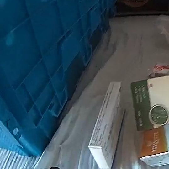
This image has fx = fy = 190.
| the slim white carton at pixel (106,126) z-depth | 9 in |
| camera range to the point at (7,106) | 8 in |
| the point at (15,84) or the point at (72,49) in front | The point at (15,84) |
